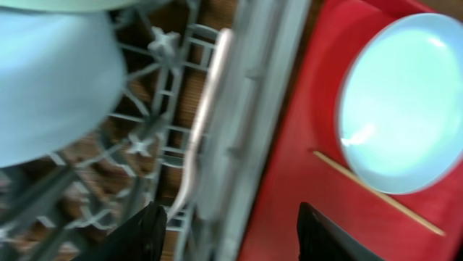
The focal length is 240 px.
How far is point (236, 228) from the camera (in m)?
0.13
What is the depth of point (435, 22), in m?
0.23
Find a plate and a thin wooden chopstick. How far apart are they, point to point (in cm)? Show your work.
Plate: at (401, 117), depth ≈ 26.3 cm
Thin wooden chopstick: at (391, 201), depth ≈ 28.9 cm
Gap across the image ≈ 10.4 cm
Depth gap = 28.9 - 26.3 = 2.6 cm
Straight-line distance = sqrt(gap across the image^2 + depth gap^2) = sqrt(10.4^2 + 2.6^2) = 10.7 cm
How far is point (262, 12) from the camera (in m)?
0.15
